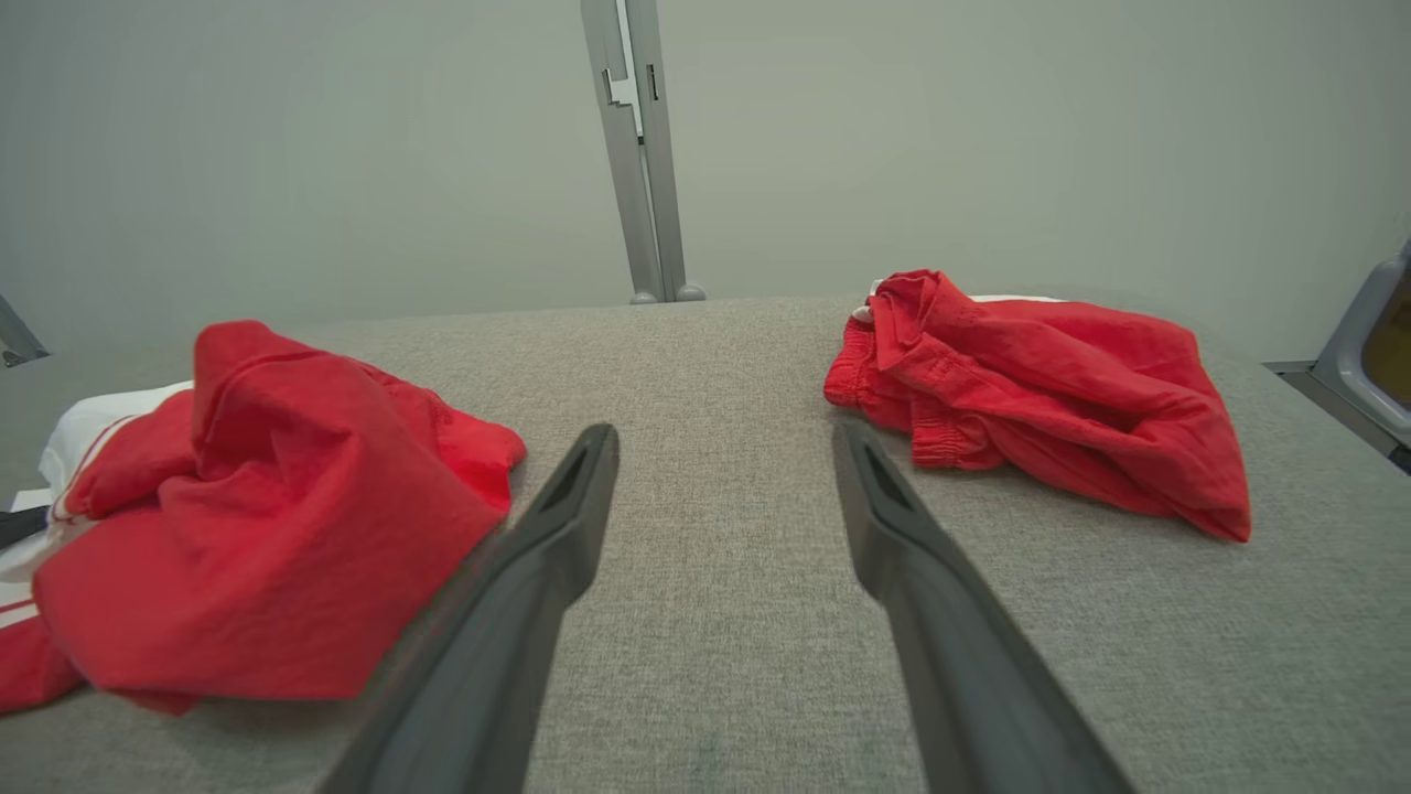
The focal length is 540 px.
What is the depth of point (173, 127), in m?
0.56
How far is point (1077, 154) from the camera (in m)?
0.58
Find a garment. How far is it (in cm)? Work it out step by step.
Position in the image: (275, 518)
Opposite edges: (260, 698), (265, 325)
Apparent size = sqrt((265 - 260)^2 + (698 - 325)^2) = 373 px
True size ≈ 10.5 cm
Depth = focal length * true size / apparent size = 540 * 10.5 / 373 = 15.2 cm
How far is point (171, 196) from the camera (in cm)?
60.4
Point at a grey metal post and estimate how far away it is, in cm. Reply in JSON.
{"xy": [638, 154], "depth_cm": 59.7}
